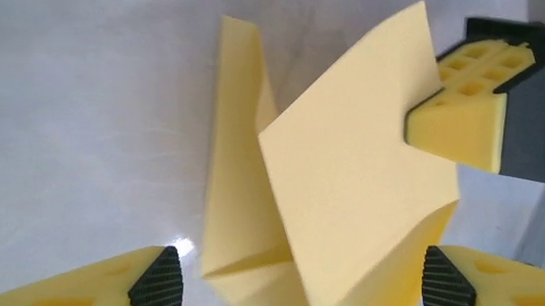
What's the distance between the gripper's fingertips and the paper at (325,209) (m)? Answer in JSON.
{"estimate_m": 0.069}
